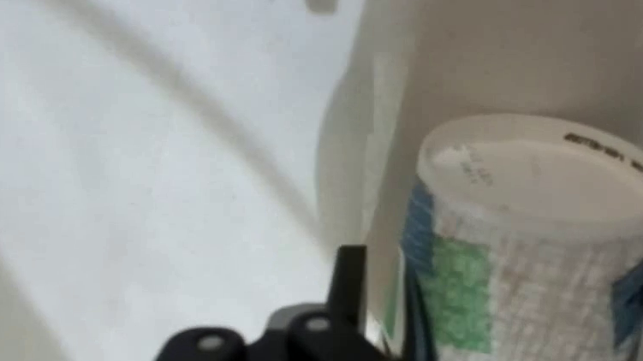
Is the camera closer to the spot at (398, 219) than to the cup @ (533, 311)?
No
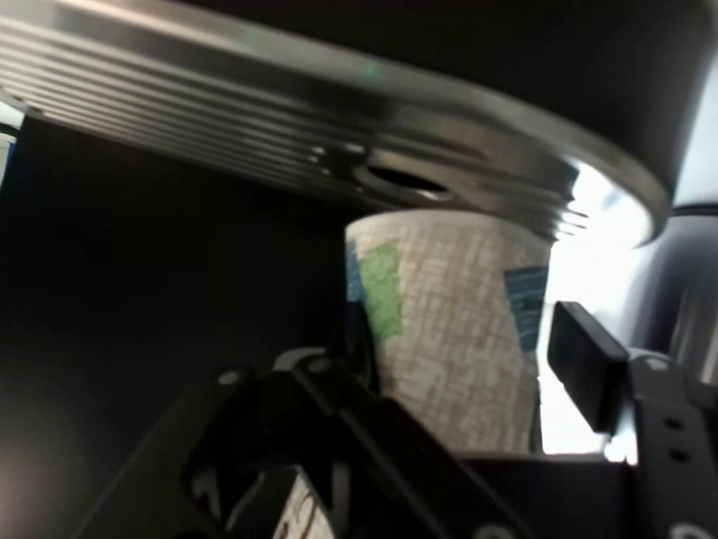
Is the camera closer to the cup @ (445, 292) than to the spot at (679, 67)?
No
